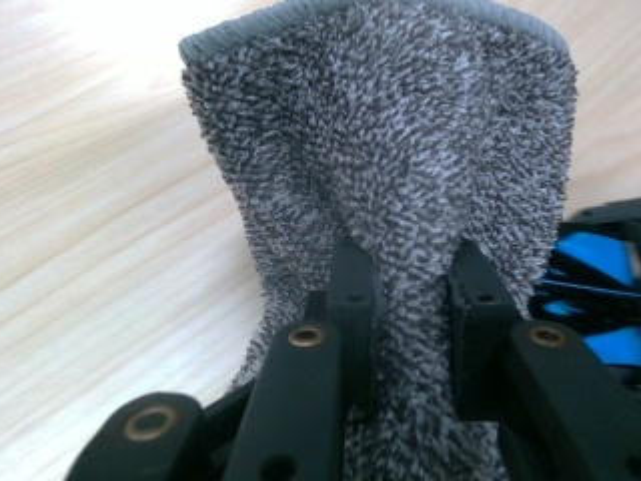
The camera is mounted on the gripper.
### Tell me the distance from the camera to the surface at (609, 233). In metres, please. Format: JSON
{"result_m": 0.166}

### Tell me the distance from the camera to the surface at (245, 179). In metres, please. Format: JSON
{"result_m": 0.100}

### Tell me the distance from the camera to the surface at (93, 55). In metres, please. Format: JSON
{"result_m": 0.211}

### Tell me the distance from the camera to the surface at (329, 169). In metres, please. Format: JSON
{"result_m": 0.092}

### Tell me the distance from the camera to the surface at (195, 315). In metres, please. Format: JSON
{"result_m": 0.170}

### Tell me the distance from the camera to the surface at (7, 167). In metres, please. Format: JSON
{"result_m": 0.186}

